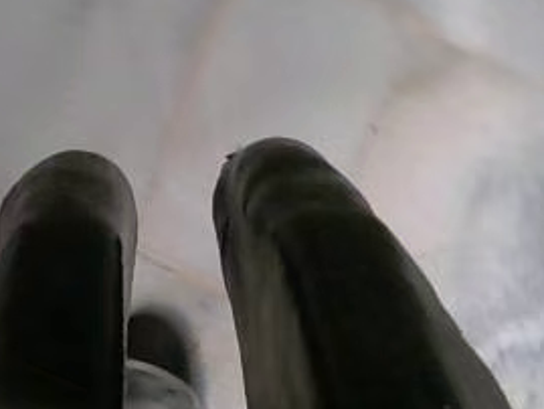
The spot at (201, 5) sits 65.1 cm from the camera.
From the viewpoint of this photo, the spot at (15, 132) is 63.3 cm away.
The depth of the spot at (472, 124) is 67.4 cm.
